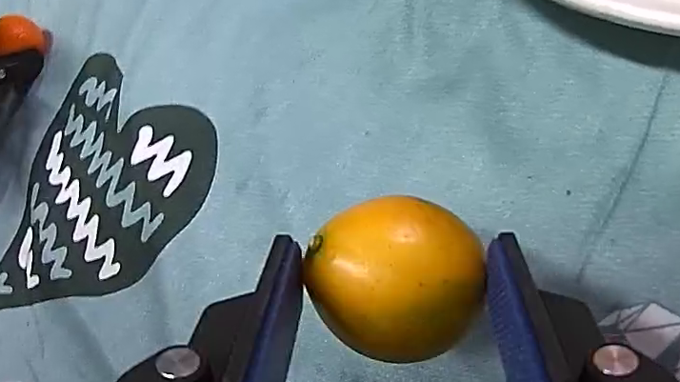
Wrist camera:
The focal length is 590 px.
[request] If the yellow-orange oval fruit at pixel <396, 291> were spun around to face directly toward the mandarin at pixel <11, 33>, which side of the picture would it be facing, left or right?
[reply] left
[request] If the picture were gradually cropped from its left side, which of the mandarin at pixel <11, 33> or the yellow-orange oval fruit at pixel <396, 291> would survive longer?
[reply] the yellow-orange oval fruit
